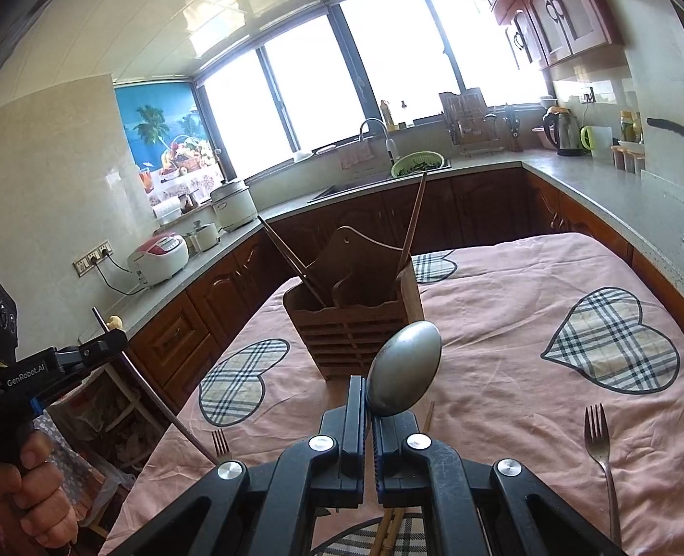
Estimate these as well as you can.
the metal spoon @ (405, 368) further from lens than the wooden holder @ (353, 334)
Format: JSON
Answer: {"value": false}
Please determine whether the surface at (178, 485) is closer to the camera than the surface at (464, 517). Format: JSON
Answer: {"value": false}
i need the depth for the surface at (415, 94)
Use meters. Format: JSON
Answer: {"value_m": 1.592}
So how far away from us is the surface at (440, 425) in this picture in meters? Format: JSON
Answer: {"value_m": 0.252}
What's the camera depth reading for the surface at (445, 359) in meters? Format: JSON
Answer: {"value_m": 0.330}
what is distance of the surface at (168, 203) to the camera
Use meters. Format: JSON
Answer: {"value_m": 1.593}
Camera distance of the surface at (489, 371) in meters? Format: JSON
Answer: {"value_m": 0.287}
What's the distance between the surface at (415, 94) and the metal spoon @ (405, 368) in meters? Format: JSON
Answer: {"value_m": 1.976}
